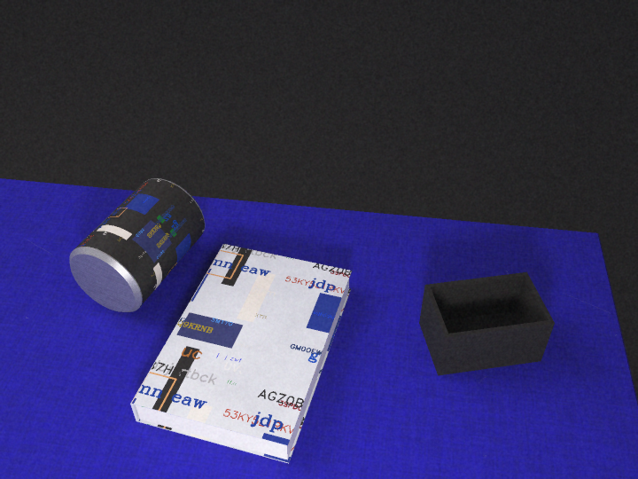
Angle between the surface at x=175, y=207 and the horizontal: 38 degrees
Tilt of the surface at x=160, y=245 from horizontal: 60 degrees
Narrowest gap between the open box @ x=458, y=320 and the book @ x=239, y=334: 0.068 m
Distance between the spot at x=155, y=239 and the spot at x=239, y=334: 0.114 m
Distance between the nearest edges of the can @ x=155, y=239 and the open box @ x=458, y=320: 0.217 m
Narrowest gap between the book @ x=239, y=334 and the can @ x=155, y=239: 0.025 m
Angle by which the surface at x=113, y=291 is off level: 90 degrees
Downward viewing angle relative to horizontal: 43 degrees
